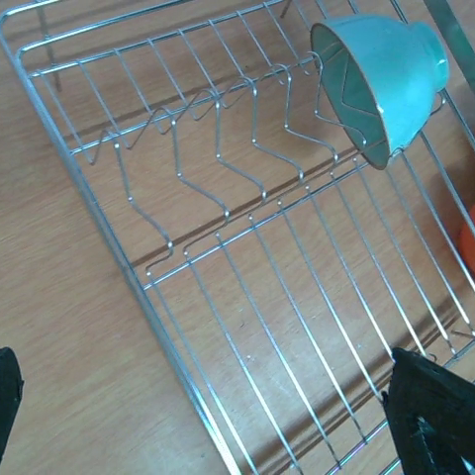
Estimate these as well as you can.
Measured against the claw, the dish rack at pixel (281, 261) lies right.
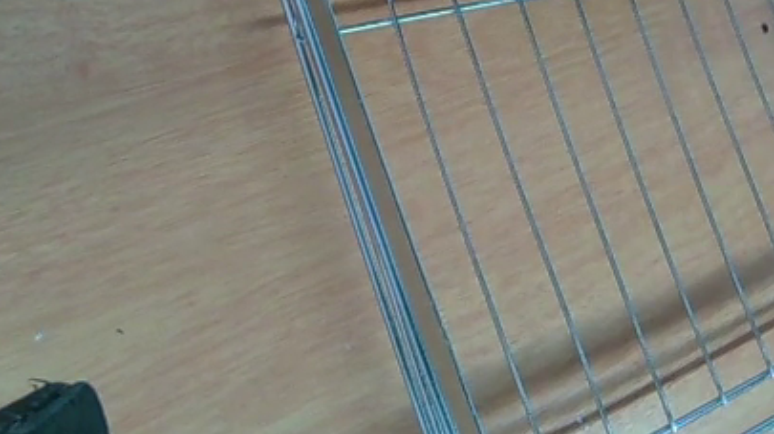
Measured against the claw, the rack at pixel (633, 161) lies right.
